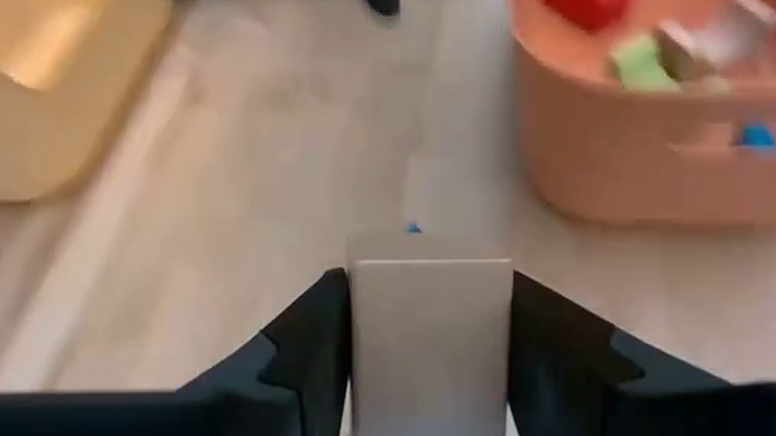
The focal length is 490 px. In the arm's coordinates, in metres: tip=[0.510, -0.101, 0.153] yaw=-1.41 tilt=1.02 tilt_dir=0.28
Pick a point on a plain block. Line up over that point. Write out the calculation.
Plain block: pixel (431, 350)
Where the gripper would land: (418, 289)
Gap right in the picture ~ 0.002 m
Gap up in the picture ~ -0.019 m
Picture right, in the arm's axes = (cos(yaw), sin(yaw)) = (cos(-1.41), sin(-1.41)) = (0.160, -0.987)
Picture up, in the arm's axes = (-sin(yaw), cos(yaw)) = (0.987, 0.160)
Move = gap right * picture right + gap up * picture up = 0.002 * (0.160, -0.987) + (-0.019) * (0.987, 0.160) = (-0.018, -0.005) m
New position = tip + move = (0.510, -0.101) + (-0.018, -0.005) = (0.492, -0.106) m
Length of the move = sqrt((-0.018)**2 + (-0.005)**2) = 0.019 m
Lined up already (within 0.02 m)? 0.019 < 0.02, so yes
